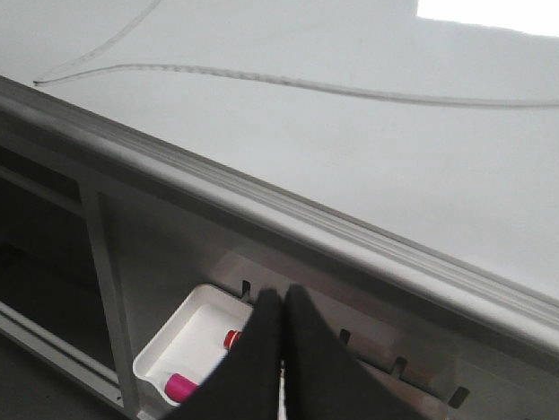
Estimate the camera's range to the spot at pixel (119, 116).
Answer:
24.9cm
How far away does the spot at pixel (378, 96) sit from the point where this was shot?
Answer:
20.9cm
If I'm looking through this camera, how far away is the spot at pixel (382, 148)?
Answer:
20.6cm
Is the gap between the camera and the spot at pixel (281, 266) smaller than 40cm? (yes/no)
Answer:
Yes
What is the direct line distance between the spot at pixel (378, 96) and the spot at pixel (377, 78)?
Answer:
0.9cm
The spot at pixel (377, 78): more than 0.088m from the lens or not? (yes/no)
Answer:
Yes
